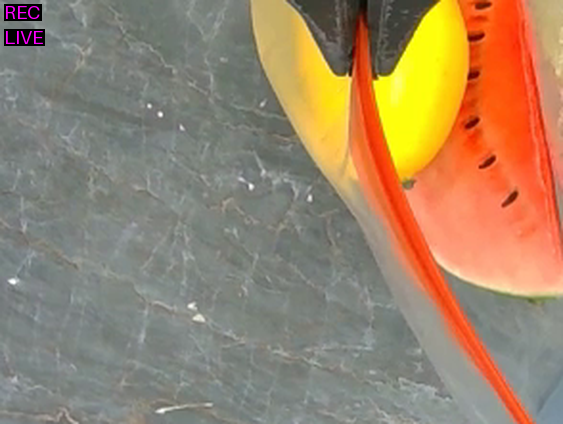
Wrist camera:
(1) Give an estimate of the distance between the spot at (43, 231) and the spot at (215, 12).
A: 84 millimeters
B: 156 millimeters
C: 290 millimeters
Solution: B
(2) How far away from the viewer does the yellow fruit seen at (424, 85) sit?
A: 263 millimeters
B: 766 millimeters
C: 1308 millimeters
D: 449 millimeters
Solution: A
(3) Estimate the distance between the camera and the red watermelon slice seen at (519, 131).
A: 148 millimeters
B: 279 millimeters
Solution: B
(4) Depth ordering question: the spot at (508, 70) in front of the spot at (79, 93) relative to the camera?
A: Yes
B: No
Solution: A
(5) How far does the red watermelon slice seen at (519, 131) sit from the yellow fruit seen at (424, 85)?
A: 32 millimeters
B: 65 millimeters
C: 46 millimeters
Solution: C
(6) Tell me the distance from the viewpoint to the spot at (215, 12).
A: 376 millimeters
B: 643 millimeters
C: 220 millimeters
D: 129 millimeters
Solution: A
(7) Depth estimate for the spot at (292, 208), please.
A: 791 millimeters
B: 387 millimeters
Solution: B
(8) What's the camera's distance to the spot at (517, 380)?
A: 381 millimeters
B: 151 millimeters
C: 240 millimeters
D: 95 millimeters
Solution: A
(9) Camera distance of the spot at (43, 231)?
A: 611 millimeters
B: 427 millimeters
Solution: B
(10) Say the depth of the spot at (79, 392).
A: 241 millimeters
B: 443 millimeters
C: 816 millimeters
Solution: B
